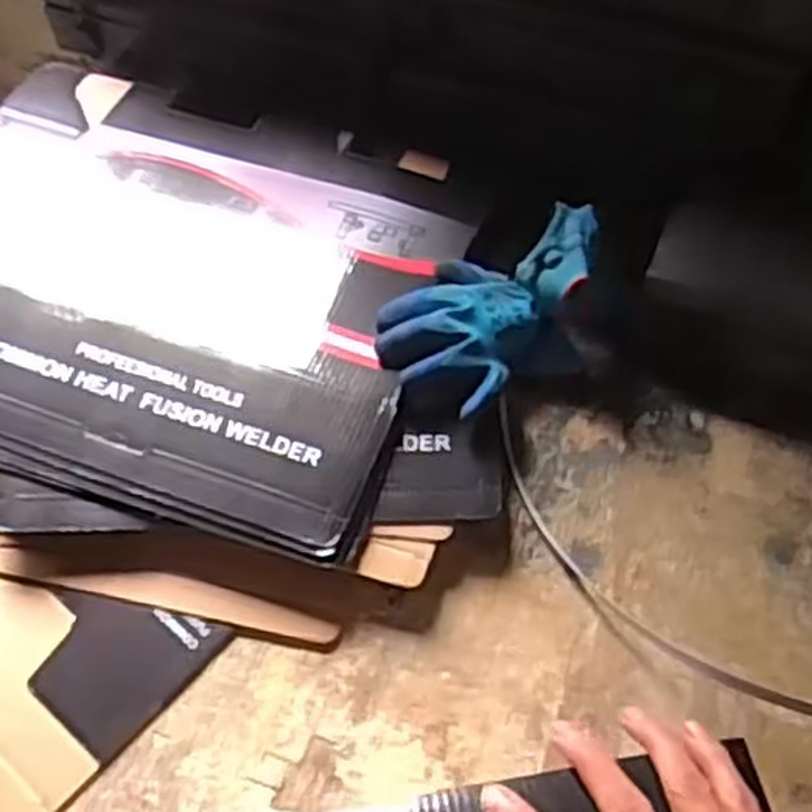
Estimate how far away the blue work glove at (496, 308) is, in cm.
72.7
